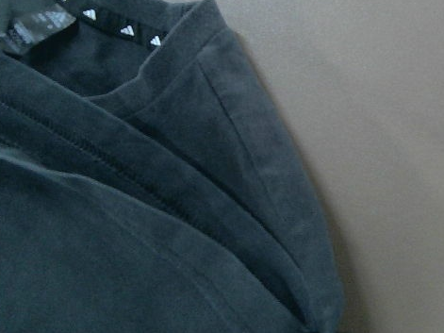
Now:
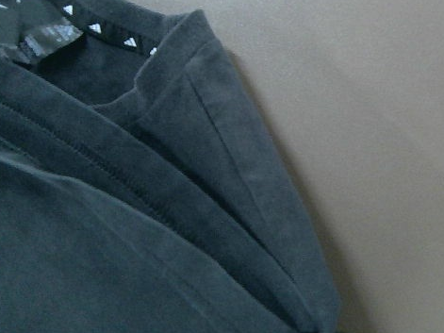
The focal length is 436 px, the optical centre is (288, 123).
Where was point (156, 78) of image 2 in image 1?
[166, 67]
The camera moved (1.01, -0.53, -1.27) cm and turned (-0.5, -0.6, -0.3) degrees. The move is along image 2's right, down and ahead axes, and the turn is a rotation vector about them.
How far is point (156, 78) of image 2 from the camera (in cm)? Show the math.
Match in image 1: (166, 67)
Lens distortion: small
Without the rotation = (166, 67) rotated by (0.5, 0.6, 0.3) degrees = (171, 63)
Disparity in x = 171 - 156 = 15 px
Pixels from centre = 171 - 288 = -117 px
Depth = (focal length * move right - pixels from centre * move ahead) / disparity = (436 * 1.01 - (-117) * (-1.27)) / 15 = (440.36 - 148.59) / 15 = 291.77 / 15 = 19.5 cm
